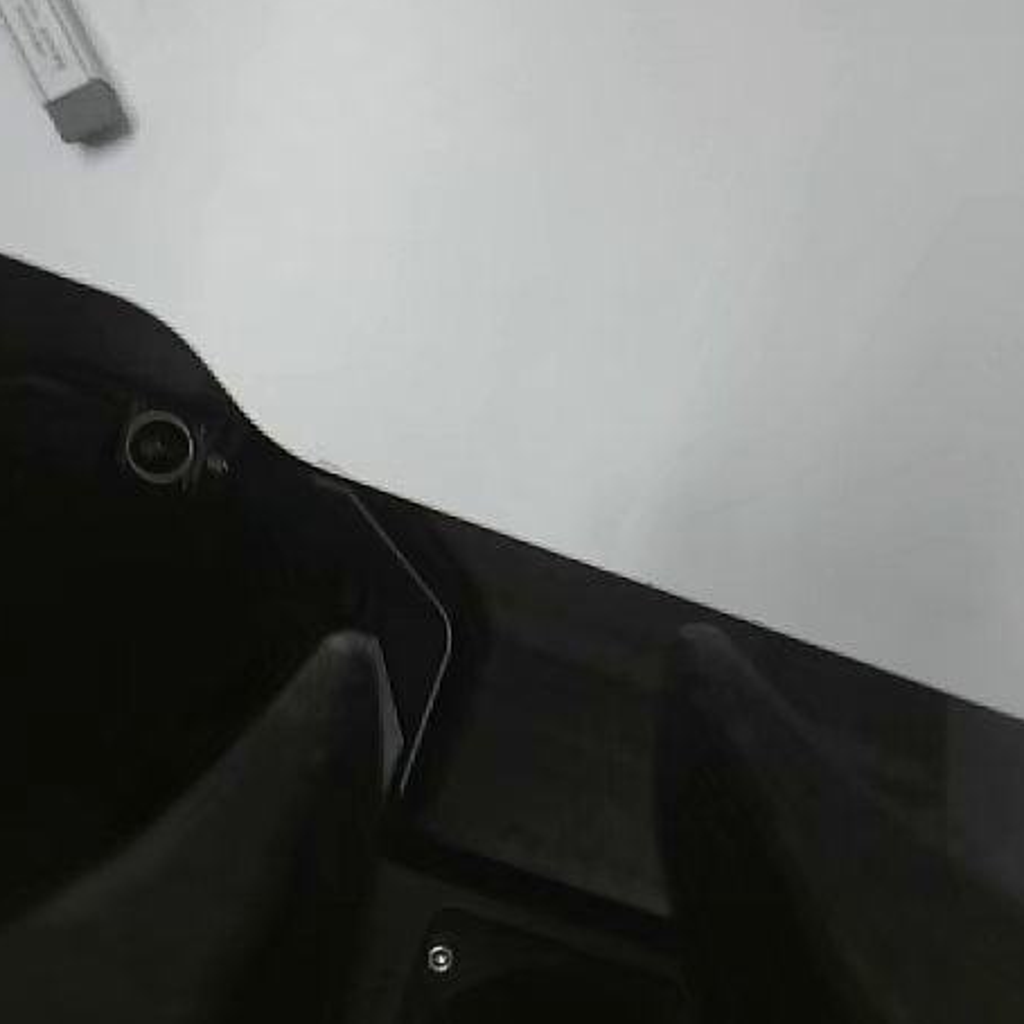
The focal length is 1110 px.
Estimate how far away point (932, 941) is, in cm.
6.7
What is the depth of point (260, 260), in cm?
27.7
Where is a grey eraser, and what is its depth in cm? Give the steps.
Pixel: (84, 104)
Edge pixels: (31, 75), (92, 45)
Span in the image = sqrt((92 - 31)**2 + (75 - 45)**2) = 68 px
Real span ~ 1.6 cm
Distance from the camera = focal length * real span / span in the image = 1110 * 1.6 / 68 = 26.1 cm
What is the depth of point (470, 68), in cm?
27.2
